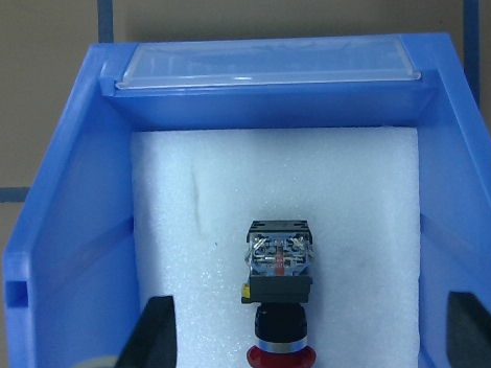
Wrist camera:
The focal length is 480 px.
1. In the approach direction, what's the distance between the fingertips and the red button seen at x=280, y=302?
10 centimeters.
